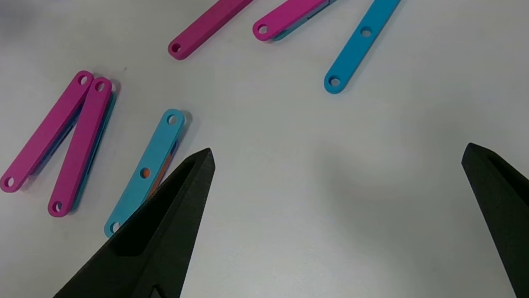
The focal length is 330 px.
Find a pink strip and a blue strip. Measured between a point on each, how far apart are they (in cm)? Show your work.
Pink strip: pixel (60, 115), depth ≈ 29.3 cm
Blue strip: pixel (341, 72), depth ≈ 26.7 cm
Offset across the image ≈ 25.4 cm
Depth offset = 29.3 - 26.7 = 2.6 cm
Distance = √(offset across the image² + depth offset²) = √(25.4² + 2.6²) = 25.5 cm
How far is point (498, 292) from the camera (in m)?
0.227
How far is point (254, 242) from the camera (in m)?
0.259
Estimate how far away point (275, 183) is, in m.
0.265
